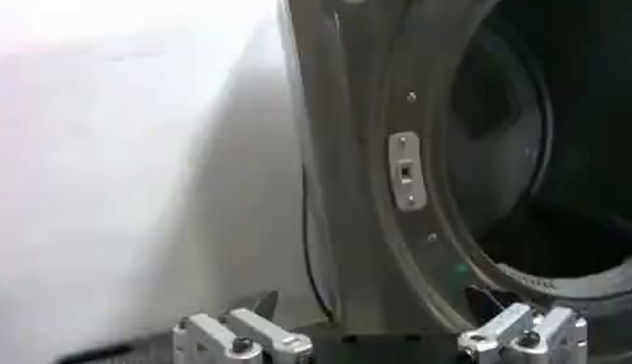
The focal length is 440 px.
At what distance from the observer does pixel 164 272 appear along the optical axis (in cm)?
121.1

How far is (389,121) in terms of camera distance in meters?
0.441

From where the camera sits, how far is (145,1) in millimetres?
1200

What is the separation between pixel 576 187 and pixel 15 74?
140.5 cm

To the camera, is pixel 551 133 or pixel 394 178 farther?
pixel 551 133

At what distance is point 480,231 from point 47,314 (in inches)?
46.00

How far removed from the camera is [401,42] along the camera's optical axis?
0.438 m

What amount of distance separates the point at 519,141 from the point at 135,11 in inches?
42.67

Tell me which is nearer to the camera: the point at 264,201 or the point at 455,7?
the point at 455,7

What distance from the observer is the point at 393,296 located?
449mm

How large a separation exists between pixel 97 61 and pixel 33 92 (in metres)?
0.171

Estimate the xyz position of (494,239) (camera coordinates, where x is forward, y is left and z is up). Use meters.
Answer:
(1.170, -0.502, -0.162)

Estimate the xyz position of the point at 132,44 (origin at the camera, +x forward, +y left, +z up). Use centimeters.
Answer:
(119.9, 48.0, 36.2)

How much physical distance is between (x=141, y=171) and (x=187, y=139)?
5.70 inches

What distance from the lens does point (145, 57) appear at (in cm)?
120.3

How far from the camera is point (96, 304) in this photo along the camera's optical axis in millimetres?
1182

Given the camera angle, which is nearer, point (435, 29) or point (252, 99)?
point (435, 29)

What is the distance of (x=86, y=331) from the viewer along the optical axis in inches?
46.35

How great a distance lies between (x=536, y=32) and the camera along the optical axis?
1.013 metres

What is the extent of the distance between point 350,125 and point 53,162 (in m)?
1.005

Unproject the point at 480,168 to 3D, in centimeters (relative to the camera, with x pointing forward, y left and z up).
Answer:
(117.4, -45.9, 3.7)
